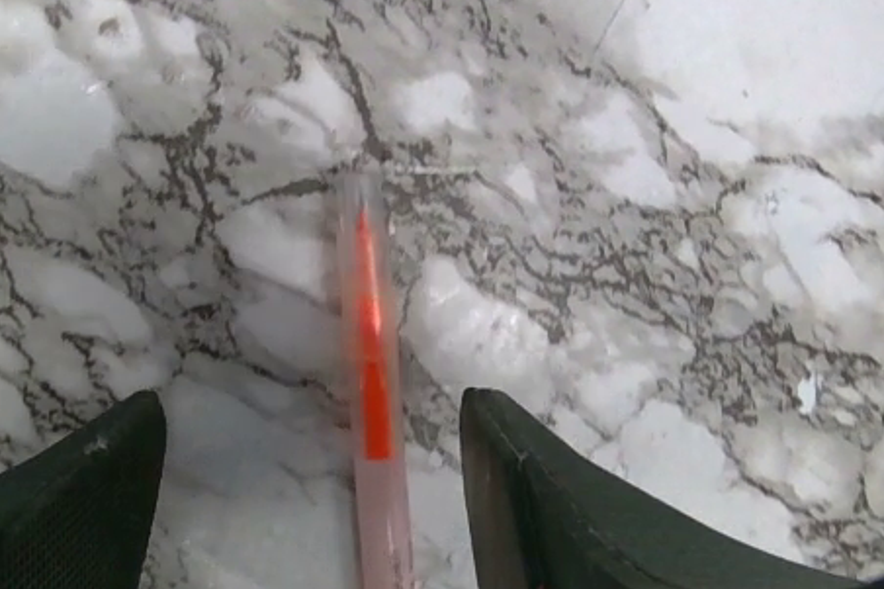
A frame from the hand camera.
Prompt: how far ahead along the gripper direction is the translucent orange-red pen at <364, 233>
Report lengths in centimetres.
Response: 2.9 centimetres

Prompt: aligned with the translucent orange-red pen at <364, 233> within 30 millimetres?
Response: yes

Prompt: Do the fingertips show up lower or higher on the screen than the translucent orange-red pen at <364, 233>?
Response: lower

